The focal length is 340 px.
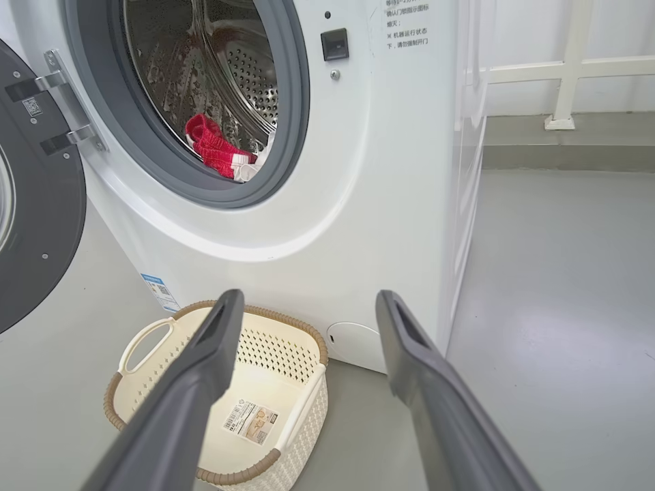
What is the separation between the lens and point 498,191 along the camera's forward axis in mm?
957

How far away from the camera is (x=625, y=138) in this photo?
3.060 feet

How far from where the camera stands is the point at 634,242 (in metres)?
0.713

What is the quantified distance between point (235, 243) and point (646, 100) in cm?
128.4

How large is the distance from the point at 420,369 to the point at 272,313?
17.43 inches

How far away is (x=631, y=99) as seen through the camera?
1.070 m

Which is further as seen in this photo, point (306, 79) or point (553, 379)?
point (553, 379)

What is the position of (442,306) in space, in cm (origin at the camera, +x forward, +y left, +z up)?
(40.1, -13.3, -7.2)

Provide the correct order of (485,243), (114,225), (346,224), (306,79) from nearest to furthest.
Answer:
(306,79), (346,224), (114,225), (485,243)

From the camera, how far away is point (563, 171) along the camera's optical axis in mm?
986

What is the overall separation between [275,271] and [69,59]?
1.260ft

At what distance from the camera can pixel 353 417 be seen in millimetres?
496

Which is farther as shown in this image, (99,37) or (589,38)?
(589,38)

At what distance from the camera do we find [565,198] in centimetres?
87.9

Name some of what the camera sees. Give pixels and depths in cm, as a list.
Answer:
- white railing (572, 67): 97.2 cm
- white washing machine (381, 204): 33.8 cm
- smooth grey floor (598, 307): 59.8 cm

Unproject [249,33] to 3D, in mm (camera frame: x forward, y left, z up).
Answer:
(682, 157, 419)

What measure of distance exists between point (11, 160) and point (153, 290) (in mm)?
353

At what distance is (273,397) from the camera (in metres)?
0.534
